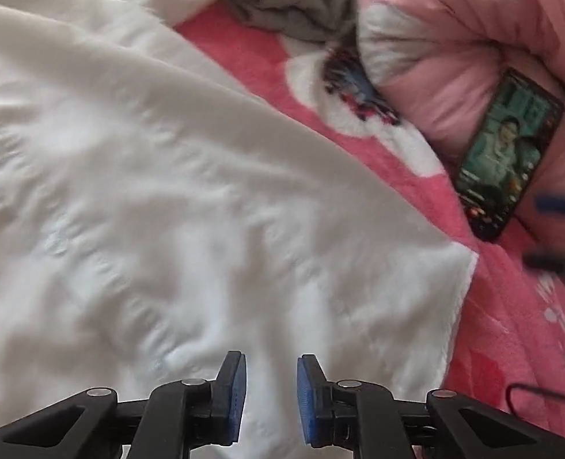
Query: At what distance from the camera does the lit phone at (509, 155) appear, in centimeters?
Result: 37.0
Query: Let me know whether the pink bedspread at (529, 334) is farther from the camera than 25 cm. (yes/no)
Result: Yes
Query: what depth is point (495, 329) at
(Unit: centimeters)
Result: 31.4
Query: Depth reading at the white garment at (40, 173), in centimeters?
Result: 20.4
Query: Tell me the distance between the camera and point (235, 253). (Unit: centimeters)
Result: 23.4
Query: What's the distance from my viewpoint to point (418, 64), in centimeters?
Result: 38.4
